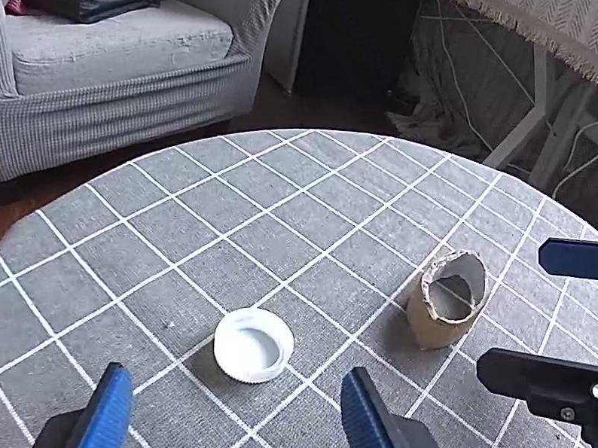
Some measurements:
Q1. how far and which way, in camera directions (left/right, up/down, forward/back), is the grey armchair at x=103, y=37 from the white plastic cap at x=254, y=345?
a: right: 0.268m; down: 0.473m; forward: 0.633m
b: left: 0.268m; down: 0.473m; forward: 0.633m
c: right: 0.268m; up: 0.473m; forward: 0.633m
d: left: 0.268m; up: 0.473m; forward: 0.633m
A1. d

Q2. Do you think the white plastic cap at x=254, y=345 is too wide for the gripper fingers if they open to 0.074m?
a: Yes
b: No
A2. b

